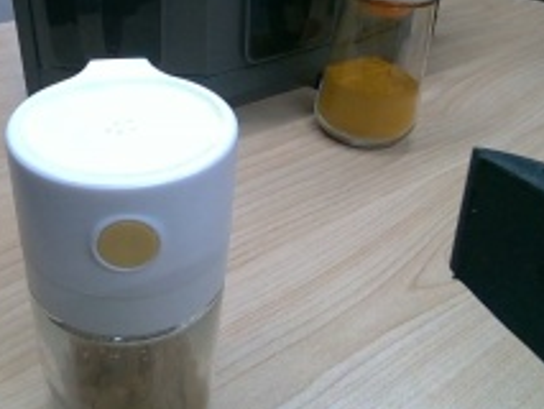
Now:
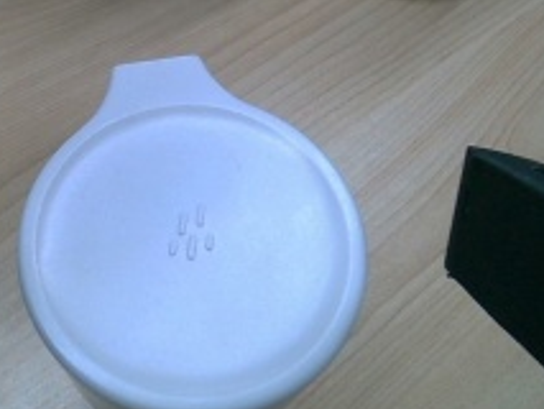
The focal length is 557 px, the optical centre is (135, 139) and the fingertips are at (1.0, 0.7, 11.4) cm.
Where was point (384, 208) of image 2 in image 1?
[332, 295]
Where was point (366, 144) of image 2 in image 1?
[318, 247]
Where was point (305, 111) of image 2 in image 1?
[267, 221]
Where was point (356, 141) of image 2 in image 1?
[309, 244]
